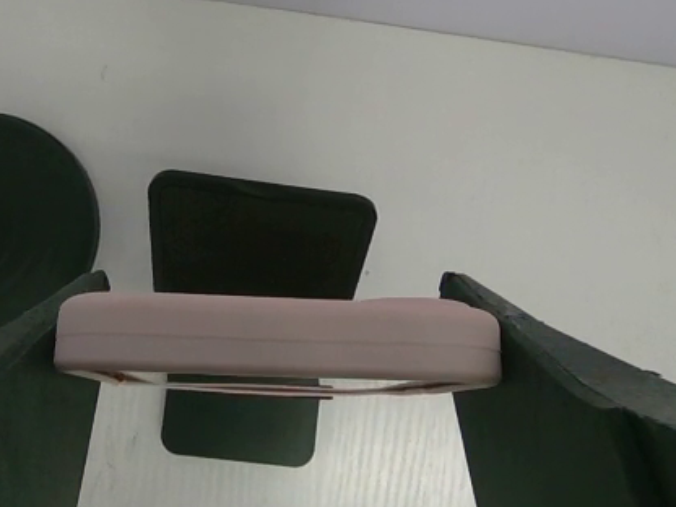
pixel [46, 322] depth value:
10.9 centimetres
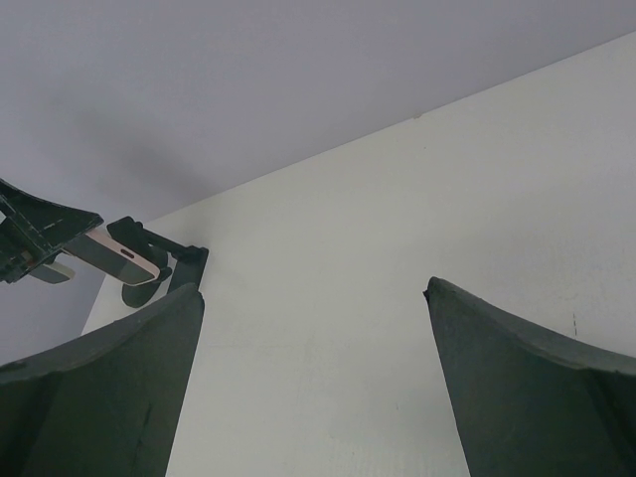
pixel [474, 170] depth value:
35.7 centimetres
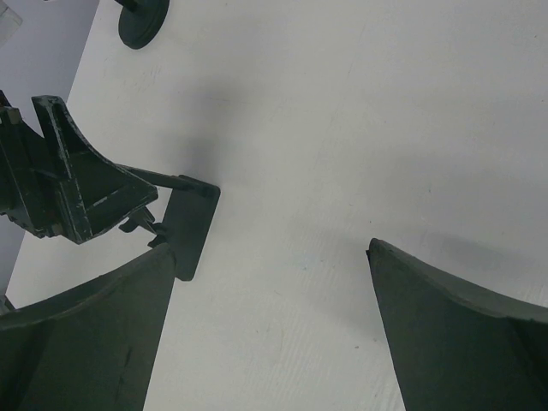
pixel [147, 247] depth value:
43.2 centimetres
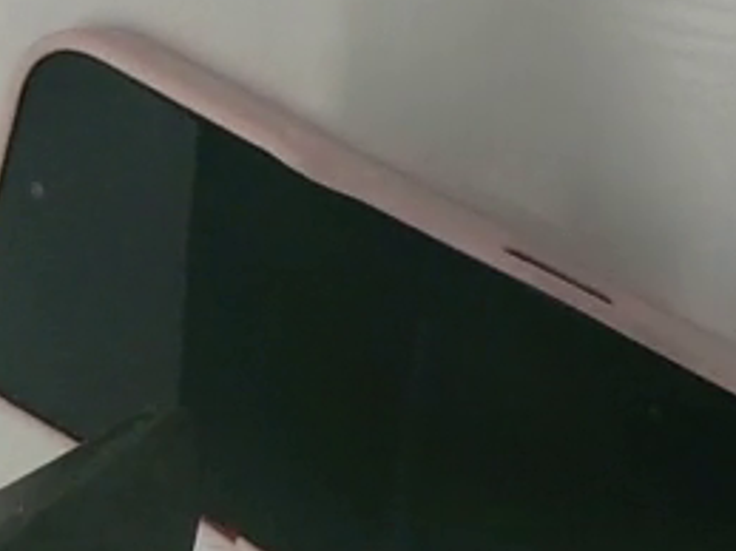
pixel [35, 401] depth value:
21.2 centimetres
